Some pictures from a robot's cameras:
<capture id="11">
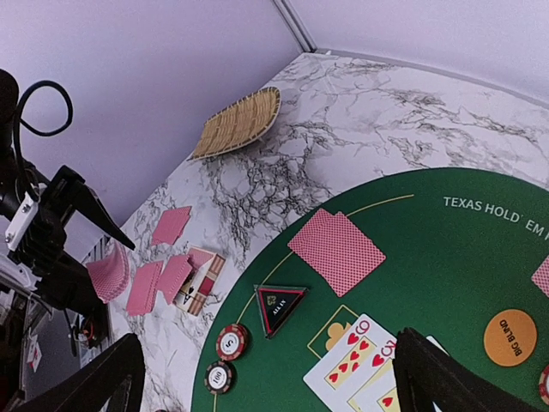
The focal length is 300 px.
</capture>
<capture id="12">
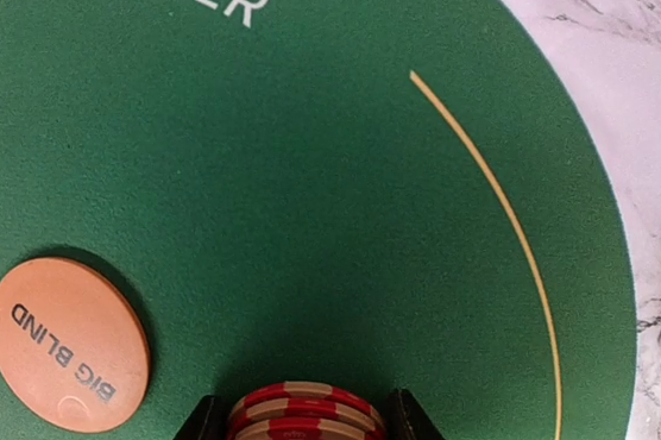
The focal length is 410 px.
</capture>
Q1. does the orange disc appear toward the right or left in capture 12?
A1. left

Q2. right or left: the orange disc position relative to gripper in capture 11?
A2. right

